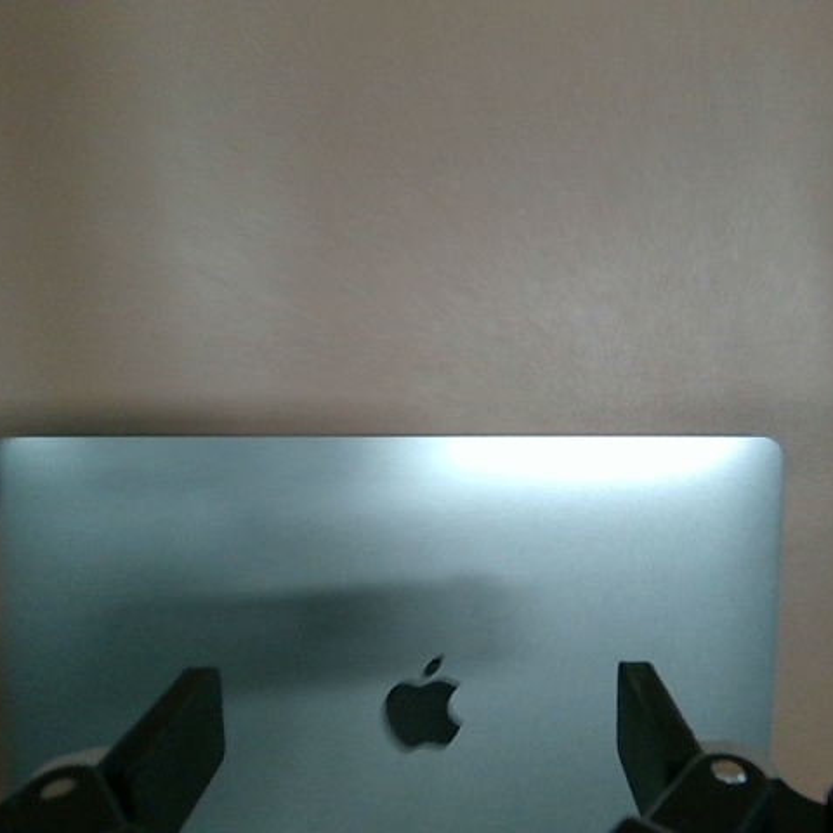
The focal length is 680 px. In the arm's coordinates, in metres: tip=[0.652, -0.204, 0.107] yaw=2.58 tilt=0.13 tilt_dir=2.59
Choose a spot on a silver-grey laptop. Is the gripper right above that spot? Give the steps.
Silver-grey laptop: pixel (361, 580)
Spot straight below the gripper: (404, 559)
Error right in the image ≈ -0.017 m
Error up in the image ≈ -0.007 m
Image right, in the arm's axes = (cos(yaw), sin(yaw)) = (cos(2.58), sin(2.58)) = (-0.846, 0.533)
Image up, in the arm's axes = (-sin(yaw), cos(yaw)) = (-0.533, -0.846)
Move = error right * image right + error up * image up = -0.017 * (-0.846, 0.533) + (-0.007) * (-0.533, -0.846) = (0.018, -0.003) m
New position = tip + move = (0.652, -0.204) + (0.018, -0.003) = (0.670, -0.207) m
Length of the move = sqrt(0.018^2 + (-0.003)^2) = 0.018 m
Lined up (within 0.02 m)? 0.018 < 0.02, so yes
